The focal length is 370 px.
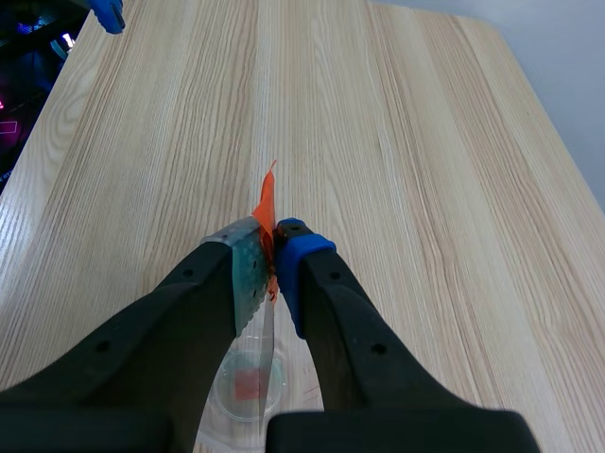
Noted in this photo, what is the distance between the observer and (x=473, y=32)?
0.581 meters

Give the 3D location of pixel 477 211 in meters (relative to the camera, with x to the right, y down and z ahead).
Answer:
(0.177, -0.013, 0.384)

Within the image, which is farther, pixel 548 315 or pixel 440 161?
pixel 440 161

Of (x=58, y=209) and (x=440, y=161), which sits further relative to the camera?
(x=440, y=161)

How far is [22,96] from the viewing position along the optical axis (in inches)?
38.53

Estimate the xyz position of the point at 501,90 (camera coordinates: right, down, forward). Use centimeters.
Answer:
(26.9, -18.7, 50.9)

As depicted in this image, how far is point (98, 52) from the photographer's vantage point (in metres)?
0.413

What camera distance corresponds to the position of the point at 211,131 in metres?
0.381

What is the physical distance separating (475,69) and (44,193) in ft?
1.796

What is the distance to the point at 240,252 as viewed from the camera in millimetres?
107

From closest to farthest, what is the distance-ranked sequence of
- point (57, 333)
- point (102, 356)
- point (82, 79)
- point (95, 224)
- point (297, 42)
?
point (102, 356) → point (57, 333) → point (95, 224) → point (82, 79) → point (297, 42)

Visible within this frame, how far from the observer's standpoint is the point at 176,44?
1.456 ft

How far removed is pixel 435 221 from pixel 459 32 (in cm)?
38.0

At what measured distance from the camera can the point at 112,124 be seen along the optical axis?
36.4 cm

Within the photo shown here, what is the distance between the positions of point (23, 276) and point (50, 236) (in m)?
0.036

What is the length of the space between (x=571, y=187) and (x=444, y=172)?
16.0 centimetres

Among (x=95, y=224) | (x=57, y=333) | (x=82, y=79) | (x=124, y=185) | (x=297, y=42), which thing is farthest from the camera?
(x=297, y=42)

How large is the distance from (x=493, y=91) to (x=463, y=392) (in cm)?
40.8

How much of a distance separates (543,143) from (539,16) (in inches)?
9.72

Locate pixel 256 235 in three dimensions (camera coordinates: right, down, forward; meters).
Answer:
(-0.017, 0.004, 0.119)

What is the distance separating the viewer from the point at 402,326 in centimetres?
30.3

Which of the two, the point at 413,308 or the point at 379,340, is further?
the point at 413,308

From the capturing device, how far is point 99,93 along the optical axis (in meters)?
0.381
